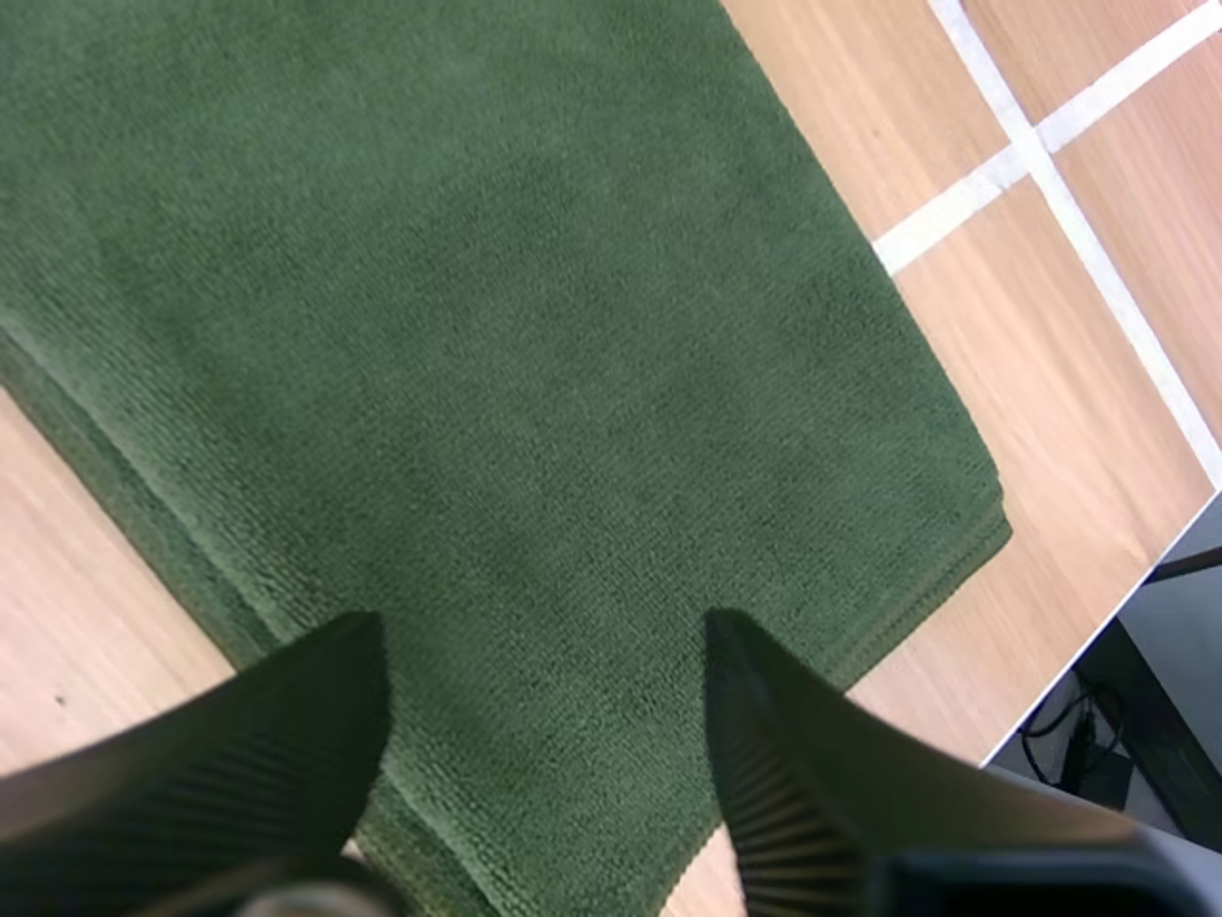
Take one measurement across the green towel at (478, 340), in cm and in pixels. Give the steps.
Physical size ≈ 19.6 cm
Edge pixels: (169, 581), (779, 106)
Size in pixels = √((779 − 169)² + (581 − 106)²) = 773 px
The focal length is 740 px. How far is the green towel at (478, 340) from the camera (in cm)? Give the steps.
Depth = focal length × physical size / size in pixels = 740 × 19.6 / 773 = 18.8 cm
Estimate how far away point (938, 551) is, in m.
0.214
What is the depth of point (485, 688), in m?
0.172
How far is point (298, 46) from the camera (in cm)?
17.0
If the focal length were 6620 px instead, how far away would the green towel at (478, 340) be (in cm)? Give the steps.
Depth = focal length × physical size / size in pixels = 6620 × 19.6 / 773 = 167.9 cm
